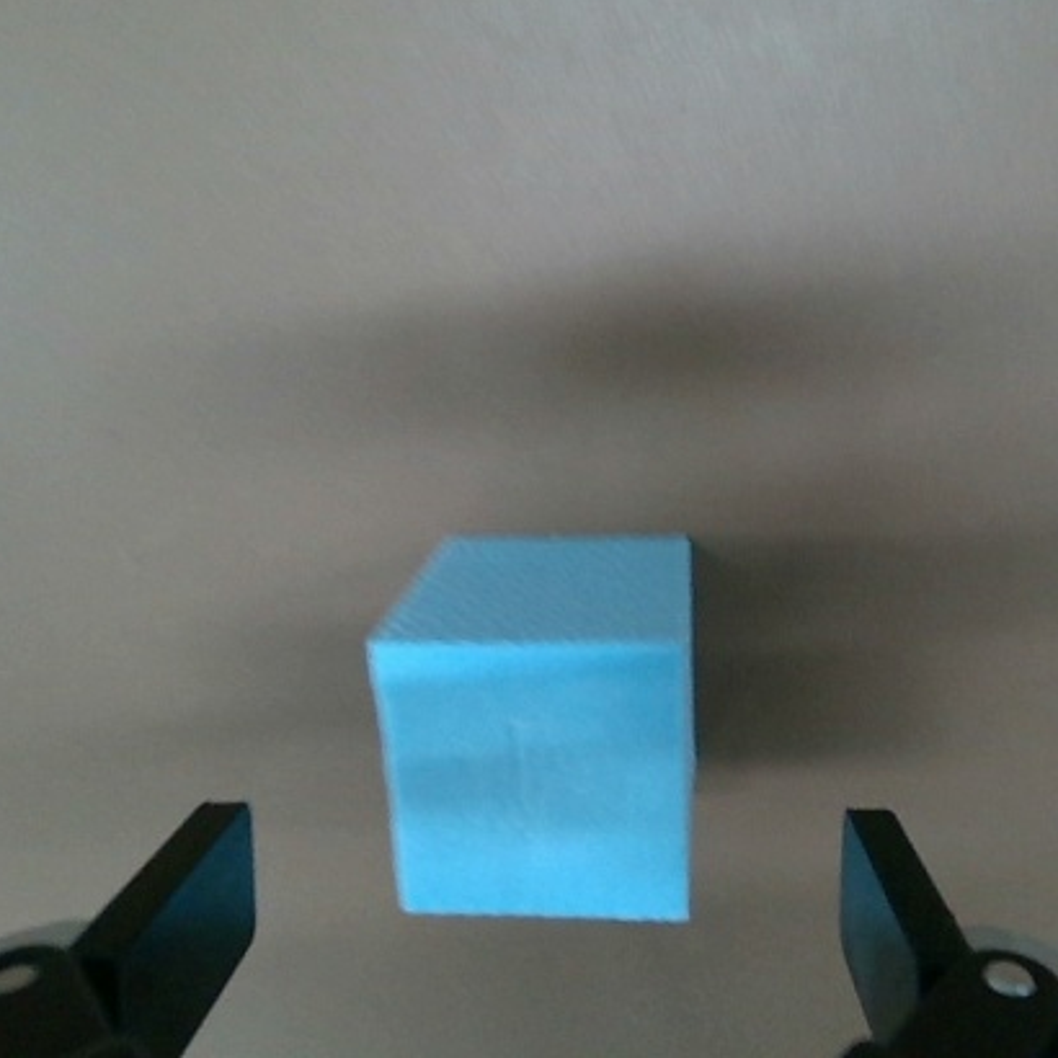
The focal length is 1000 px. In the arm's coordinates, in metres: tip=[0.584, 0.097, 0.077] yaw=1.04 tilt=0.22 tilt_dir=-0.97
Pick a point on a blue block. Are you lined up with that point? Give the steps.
Blue block: pixel (535, 726)
Where the gripper would land: (571, 745)
Error right in the picture ≈ -0.006 m
Error up in the picture ≈ 0.003 m
Picture right, in the arm's axes = (cos(yaw), sin(yaw)) = (cos(1.04), sin(1.04)) = (0.506, 0.862)
Picture up, in the arm's axes = (-sin(yaw), cos(yaw)) = (-0.862, 0.506)
Move = error right × picture right + error up × picture up = -0.006 × (0.506, 0.862) + 0.003 × (-0.862, 0.506) = (-0.006, -0.004) m
Target = tip + move = (0.584, 0.097) + (-0.006, -0.004) = (0.578, 0.093) m
Distance to move = √((-0.006)² + (-0.004)²) = 0.007 m
Lined up (within 0.02 m)? 0.007 < 0.02, so yes
